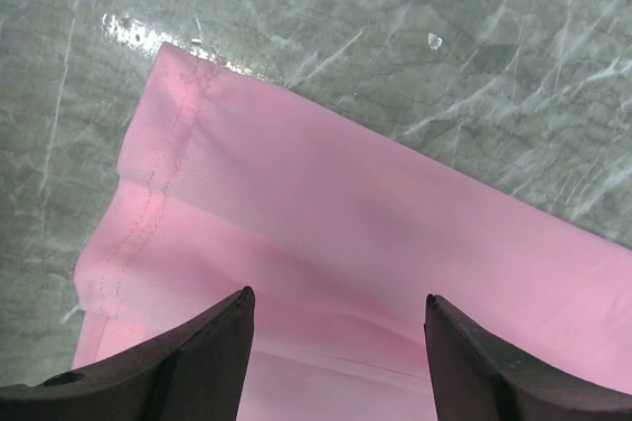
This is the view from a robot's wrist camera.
Measured left/right from the fingertips, the pink cloth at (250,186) sits 4.2 cm left.
